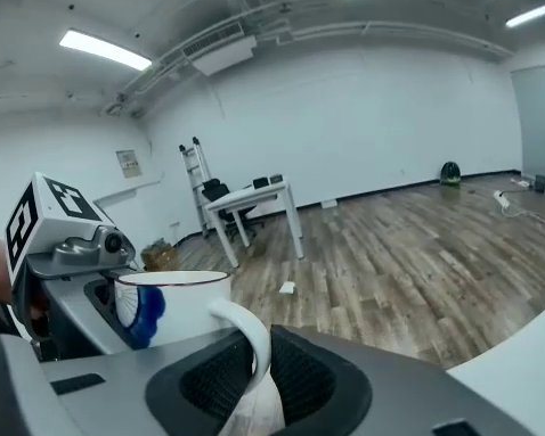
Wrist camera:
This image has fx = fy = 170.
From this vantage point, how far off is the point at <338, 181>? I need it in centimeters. about 304 centimeters
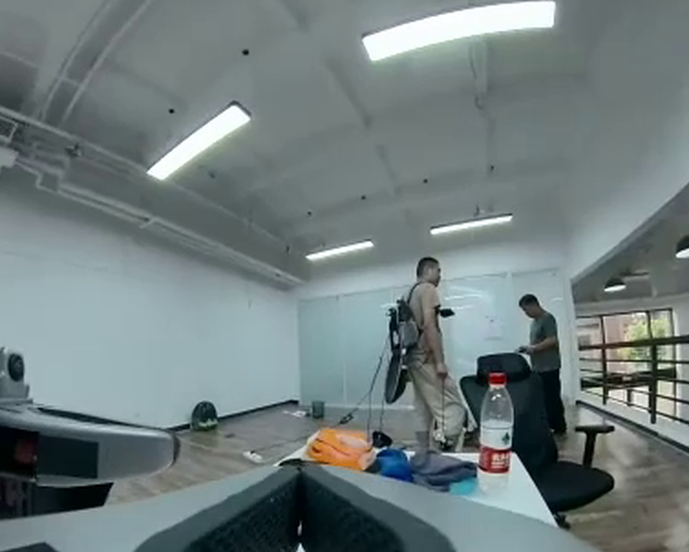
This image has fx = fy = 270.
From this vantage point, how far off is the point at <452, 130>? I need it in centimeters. about 360 centimeters
